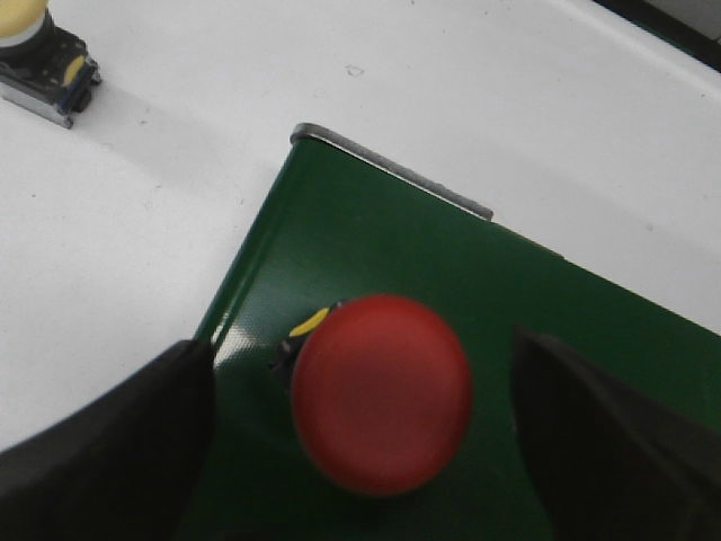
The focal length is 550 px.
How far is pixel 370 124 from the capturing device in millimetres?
286

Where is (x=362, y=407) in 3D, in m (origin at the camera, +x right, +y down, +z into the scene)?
(0.000, 0.035, 0.119)

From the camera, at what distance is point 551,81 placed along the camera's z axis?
313mm

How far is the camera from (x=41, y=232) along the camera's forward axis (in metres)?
0.242

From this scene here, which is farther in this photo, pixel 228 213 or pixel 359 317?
pixel 228 213

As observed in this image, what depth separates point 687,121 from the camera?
0.326m

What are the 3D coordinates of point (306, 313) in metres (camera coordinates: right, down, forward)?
(-0.019, 0.023, 0.189)

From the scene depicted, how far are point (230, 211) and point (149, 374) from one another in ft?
0.560

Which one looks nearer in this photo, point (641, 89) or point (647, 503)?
point (647, 503)

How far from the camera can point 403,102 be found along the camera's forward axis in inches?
11.52

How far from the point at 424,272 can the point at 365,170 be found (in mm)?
43

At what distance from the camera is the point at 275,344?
7.26 inches

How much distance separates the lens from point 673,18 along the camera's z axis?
0.333 metres

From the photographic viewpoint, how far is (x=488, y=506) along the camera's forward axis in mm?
186

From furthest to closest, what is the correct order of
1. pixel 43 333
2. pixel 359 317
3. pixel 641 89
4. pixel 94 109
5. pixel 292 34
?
pixel 641 89 > pixel 292 34 > pixel 94 109 > pixel 43 333 > pixel 359 317

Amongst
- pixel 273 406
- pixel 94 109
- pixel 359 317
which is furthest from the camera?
pixel 94 109

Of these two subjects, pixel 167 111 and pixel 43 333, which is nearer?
pixel 43 333

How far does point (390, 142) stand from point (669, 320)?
0.150 meters

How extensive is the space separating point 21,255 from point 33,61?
0.081m

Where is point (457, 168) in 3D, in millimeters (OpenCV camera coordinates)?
(51, -40, 290)

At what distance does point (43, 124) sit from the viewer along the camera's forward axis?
0.826 ft

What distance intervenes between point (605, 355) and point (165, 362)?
166mm

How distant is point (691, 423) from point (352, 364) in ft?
0.212
